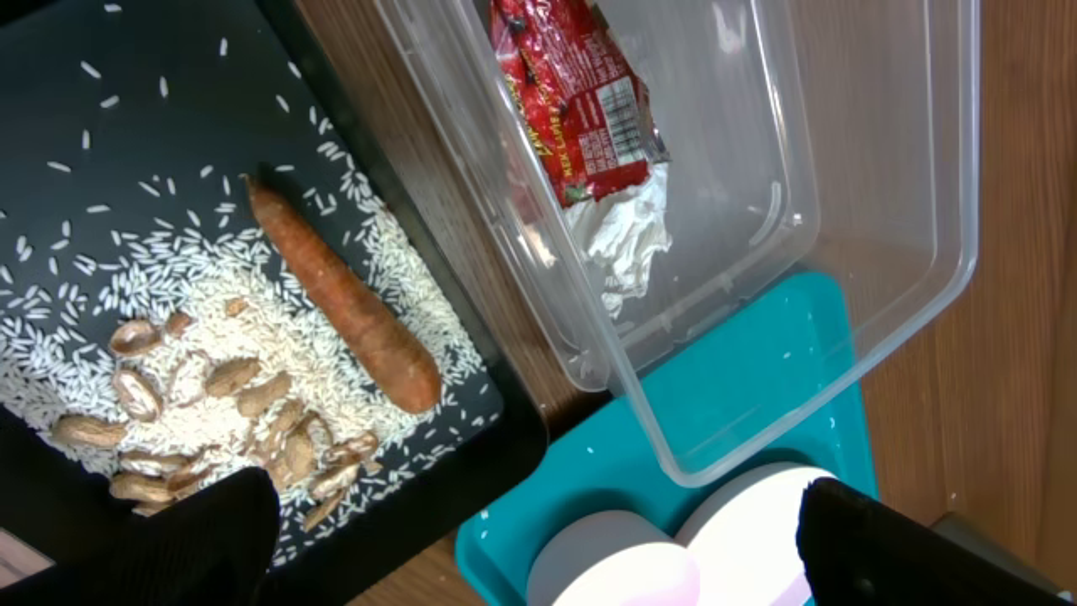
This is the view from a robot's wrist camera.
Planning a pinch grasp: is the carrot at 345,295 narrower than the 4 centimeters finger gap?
yep

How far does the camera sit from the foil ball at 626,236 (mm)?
about 251 millimeters

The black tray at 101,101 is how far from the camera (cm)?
about 19.5 centimeters

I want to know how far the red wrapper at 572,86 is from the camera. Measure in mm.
about 221 millimeters

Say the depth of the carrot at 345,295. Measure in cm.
about 23.7 centimeters

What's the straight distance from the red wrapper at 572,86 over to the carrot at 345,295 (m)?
about 0.130 meters

